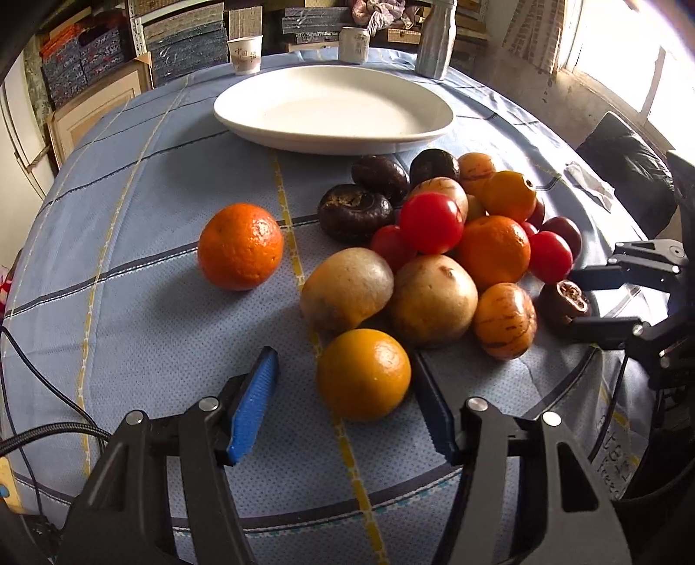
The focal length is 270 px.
How far off is the yellow-orange fruit at [364, 374] from whoever took this picture? Say it as you would aloud. Answer: Nine centimetres.
Next, the distance between the striped orange fruit at [505, 321] and the yellow-orange fruit at [364, 374]. Say it as you would aloud. Answer: Seven centimetres.
Could you figure out which of the striped orange fruit at [505, 321] and the blue checked tablecloth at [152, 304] is farther away? Answer: The blue checked tablecloth.
